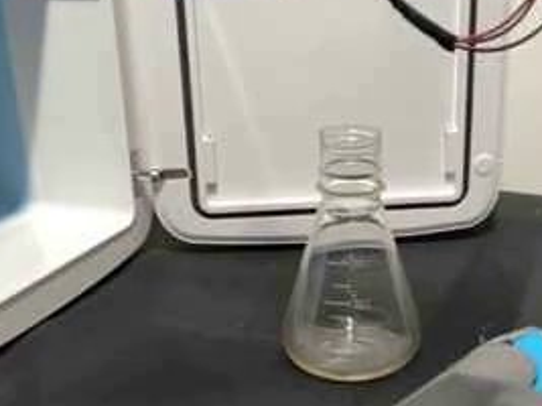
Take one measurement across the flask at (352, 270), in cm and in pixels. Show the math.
Real size ≈ 14.0 cm
Edge pixels: (352, 126), (352, 380)
Size in the image = 380 - 126 = 254 px
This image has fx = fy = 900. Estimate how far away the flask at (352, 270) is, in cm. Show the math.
Depth = focal length × real size / size in the image = 900 × 14.0 / 254 = 49.6 cm
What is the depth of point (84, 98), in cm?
64.6
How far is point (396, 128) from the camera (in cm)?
69.7
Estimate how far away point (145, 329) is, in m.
0.56
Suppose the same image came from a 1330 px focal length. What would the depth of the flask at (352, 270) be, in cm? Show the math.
Depth = focal length × real size / size in the image = 1330 × 14.0 / 254 = 73.3 cm
